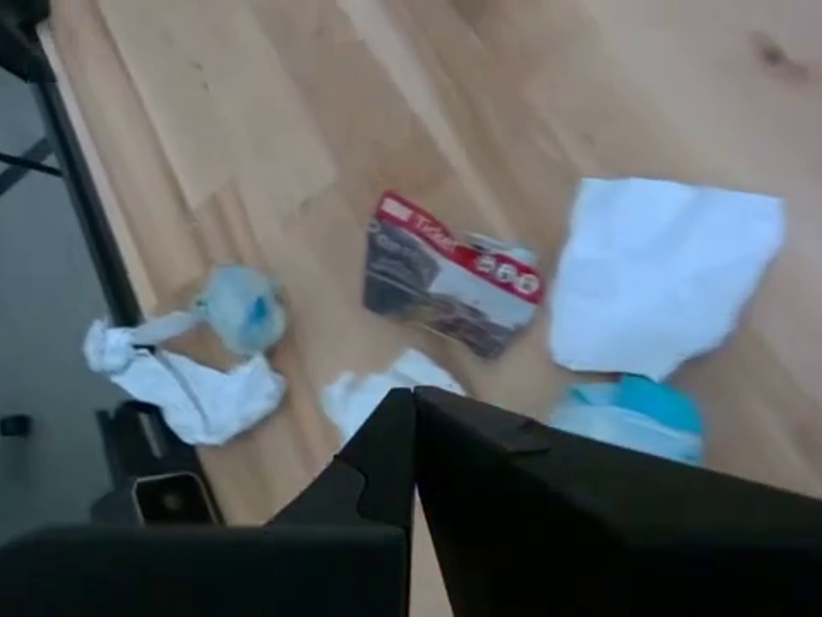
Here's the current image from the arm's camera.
<question>to get to the white tissue scrap at pixel x=673, y=245, which way does the gripper go and how far on each axis</question>
<answer>right by 11.4 cm, up by 0.4 cm, forward by 11.7 cm</answer>
